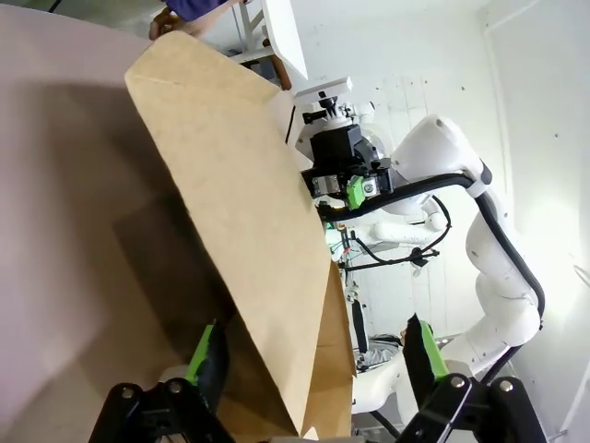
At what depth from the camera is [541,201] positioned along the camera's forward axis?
239.9cm

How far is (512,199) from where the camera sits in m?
3.010

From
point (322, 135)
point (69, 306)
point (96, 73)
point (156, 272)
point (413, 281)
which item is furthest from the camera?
point (413, 281)

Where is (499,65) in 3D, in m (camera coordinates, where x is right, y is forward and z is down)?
(1.967, 2.541, -1.547)

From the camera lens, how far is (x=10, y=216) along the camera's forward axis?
0.342ft

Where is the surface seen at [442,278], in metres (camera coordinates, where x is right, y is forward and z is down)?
(1.623, 3.431, 0.571)

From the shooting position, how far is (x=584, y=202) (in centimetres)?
176.8

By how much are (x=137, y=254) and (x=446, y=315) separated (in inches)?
157.63

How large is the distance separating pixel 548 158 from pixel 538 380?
228.8 centimetres

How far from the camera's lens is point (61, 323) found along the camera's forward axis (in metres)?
0.123

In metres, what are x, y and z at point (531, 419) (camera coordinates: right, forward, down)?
(0.069, 0.068, 0.057)

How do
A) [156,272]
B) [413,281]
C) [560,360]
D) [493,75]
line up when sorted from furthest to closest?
[413,281] > [493,75] > [560,360] > [156,272]

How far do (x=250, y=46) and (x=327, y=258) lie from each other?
88.3 cm

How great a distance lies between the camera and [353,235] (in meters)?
1.828

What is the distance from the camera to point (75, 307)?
0.439 ft

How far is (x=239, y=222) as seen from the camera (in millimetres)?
154

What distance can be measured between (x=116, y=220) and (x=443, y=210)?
5.733 feet

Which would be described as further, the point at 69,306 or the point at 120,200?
the point at 120,200

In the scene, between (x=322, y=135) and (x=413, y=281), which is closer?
(x=322, y=135)

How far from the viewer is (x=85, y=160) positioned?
0.504 ft

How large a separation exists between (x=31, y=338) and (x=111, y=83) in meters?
0.156

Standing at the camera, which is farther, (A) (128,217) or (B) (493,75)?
(B) (493,75)

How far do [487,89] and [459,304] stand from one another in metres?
2.375
